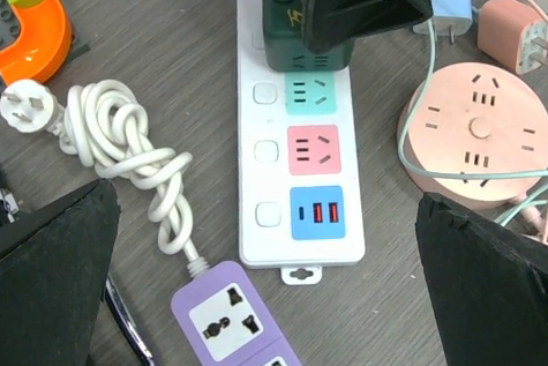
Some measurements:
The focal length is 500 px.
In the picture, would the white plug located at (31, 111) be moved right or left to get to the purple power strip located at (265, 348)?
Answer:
right
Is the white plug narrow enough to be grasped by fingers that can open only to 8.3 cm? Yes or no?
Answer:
yes
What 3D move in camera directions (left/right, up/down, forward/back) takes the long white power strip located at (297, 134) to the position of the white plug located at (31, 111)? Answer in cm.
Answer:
left by 17.3 cm; up by 1.5 cm; back by 1.0 cm
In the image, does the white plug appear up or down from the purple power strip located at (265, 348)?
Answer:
up
